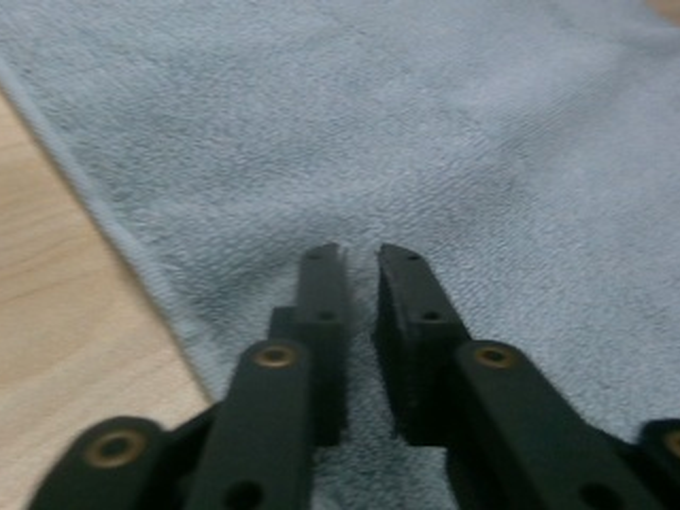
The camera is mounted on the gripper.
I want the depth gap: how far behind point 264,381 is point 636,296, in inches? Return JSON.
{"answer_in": 3.7}

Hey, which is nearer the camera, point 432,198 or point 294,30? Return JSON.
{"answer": "point 432,198"}

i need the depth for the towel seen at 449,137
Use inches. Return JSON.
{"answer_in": 6.6}

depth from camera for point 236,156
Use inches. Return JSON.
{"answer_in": 4.7}

